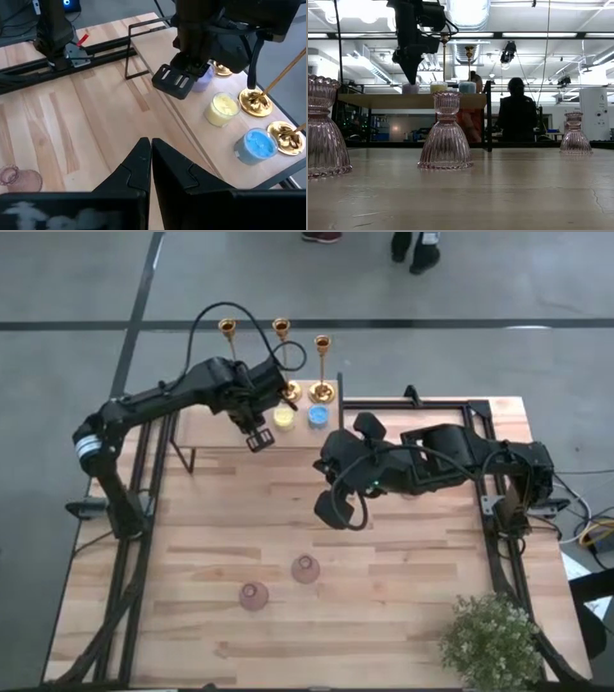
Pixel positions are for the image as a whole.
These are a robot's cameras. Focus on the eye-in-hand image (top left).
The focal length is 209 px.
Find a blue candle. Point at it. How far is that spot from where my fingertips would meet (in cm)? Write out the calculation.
Where the fingertips would meet: pixel (155, 149), depth: about 10.9 cm
Blue candle: pixel (255, 146), depth: about 33.4 cm
Ahead = object depth - fingertip depth = 33.4 - 10.9 = 22.5 cm
Right of the fingertips: about 18.3 cm
Down from the fingertips: about 3.4 cm
Distance = sqrt(ahead^2 + right^2 + down^2) = sqrt(22.5^2 + 18.3^2 + 3.4^2) = 29.2 cm
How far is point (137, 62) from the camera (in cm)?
66.0
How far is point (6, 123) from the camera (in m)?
0.517
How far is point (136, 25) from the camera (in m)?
0.466
